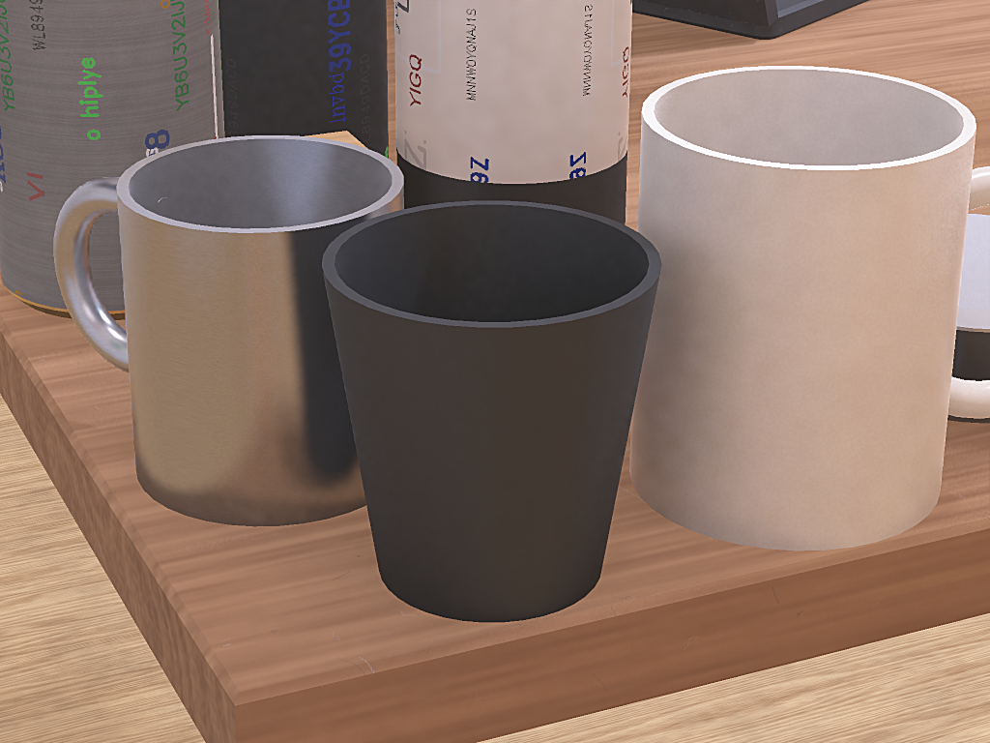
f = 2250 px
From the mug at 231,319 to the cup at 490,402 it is 8.6 cm.
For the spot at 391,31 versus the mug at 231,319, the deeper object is the spot at 391,31.
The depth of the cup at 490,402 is 50.6 cm.
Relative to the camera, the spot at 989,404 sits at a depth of 59.5 cm.
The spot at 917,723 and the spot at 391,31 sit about 135.7 cm from each other.
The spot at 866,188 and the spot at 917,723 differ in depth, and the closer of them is the spot at 866,188.
